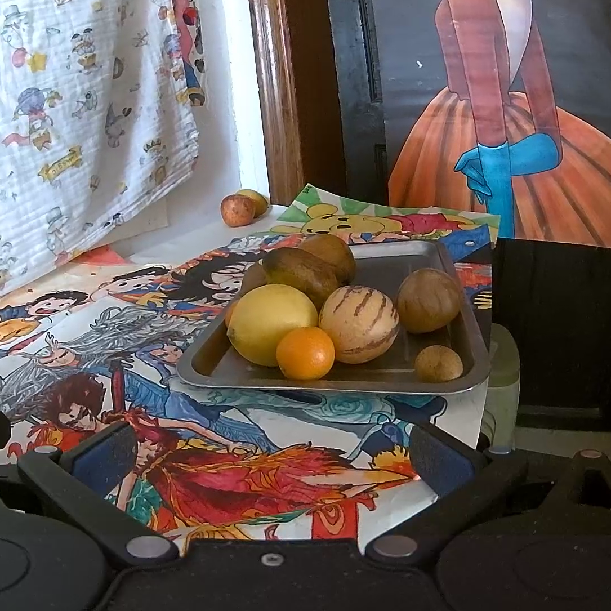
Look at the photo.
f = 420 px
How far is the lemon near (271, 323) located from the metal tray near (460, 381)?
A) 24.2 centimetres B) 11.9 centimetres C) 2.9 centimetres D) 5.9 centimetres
B
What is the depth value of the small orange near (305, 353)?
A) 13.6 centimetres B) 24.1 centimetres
B
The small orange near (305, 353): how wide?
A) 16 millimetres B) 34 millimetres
B
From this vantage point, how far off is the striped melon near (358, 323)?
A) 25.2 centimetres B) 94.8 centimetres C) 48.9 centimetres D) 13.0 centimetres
A
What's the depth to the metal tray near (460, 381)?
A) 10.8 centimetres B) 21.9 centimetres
B
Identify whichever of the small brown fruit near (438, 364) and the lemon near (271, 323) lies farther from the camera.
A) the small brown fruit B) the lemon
B
